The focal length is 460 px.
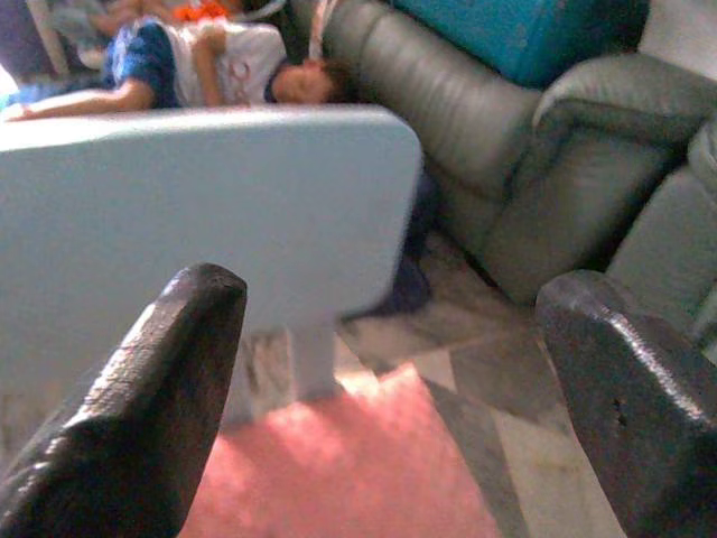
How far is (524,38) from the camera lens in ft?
2.625

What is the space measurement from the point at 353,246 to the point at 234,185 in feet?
0.369

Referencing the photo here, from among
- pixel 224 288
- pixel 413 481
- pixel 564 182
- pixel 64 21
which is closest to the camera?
pixel 224 288

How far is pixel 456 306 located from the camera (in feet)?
3.290

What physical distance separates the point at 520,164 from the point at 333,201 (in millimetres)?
600

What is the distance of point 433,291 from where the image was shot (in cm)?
102.1

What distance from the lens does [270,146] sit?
0.983ft

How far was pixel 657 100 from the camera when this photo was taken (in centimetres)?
66.5

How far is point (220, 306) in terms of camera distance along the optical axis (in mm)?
83

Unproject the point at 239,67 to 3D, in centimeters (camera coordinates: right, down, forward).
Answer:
(-26.3, -42.6, 96.9)

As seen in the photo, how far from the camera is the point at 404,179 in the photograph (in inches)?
14.23

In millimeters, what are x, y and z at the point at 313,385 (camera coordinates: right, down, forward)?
(-49, 115, 453)

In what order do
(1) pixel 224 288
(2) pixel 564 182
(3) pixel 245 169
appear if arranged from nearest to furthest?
(1) pixel 224 288
(3) pixel 245 169
(2) pixel 564 182

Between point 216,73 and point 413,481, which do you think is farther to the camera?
point 216,73

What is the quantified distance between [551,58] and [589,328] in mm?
869

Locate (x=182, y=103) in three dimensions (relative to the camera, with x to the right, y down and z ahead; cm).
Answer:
(-38.5, -35.1, 97.2)

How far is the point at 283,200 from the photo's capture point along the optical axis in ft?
1.065

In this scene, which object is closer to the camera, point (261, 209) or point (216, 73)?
point (261, 209)

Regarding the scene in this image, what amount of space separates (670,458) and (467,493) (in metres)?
0.416

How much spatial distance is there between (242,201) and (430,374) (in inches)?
26.06

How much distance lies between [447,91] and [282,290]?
2.225ft

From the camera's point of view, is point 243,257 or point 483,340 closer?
point 243,257

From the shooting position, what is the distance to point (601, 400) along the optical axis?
7.8cm
